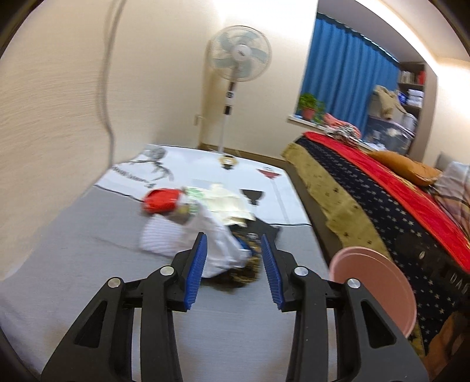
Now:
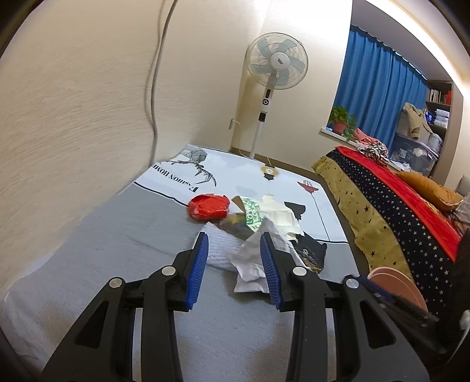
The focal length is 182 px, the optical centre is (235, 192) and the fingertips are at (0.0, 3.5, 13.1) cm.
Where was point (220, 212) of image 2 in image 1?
[168, 204]
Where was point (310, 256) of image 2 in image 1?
[258, 240]
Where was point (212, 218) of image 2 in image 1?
[162, 210]
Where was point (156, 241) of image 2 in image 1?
[113, 237]
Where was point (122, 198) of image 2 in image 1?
[84, 201]
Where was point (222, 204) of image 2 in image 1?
[172, 196]
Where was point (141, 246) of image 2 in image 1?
[100, 242]
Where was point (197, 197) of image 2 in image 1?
[151, 192]
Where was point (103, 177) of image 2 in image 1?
[66, 182]
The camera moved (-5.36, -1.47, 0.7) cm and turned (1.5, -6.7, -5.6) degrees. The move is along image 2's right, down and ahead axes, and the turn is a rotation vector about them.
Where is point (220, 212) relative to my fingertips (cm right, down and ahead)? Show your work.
Same point in image 1: (168, 204)
Lens distortion: too large to triangulate
Depth ≈ 30.0 cm
Right of the camera = (x − centre x) × depth ÷ focal length = (220 − 235) × 30.0 ÷ 182 = -2.5 cm
Down from the camera = (y − centre y) × depth ÷ focal length = (212 − 192) × 30.0 ÷ 182 = 3.3 cm
Offset = (right, down, depth) − fingertips = (-2.5, 3.3, 30.0) − (0.0, 3.5, 13.1) = (-2.5, -0.2, 16.9) cm
Is that point where the fingertips would close? no
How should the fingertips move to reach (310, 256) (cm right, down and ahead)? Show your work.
Same point in image 1: (258, 240)
Lens distortion: too large to triangulate
Depth ≈ 23.5 cm
Right of the camera ≈ 10.9 cm
Down from the camera ≈ 9.4 cm
Offset = (right, down, depth) − fingertips = (10.9, 9.4, 23.5) − (0.0, 3.5, 13.1) = (10.9, 5.9, 10.4) cm
Is that point where the fingertips would close? no
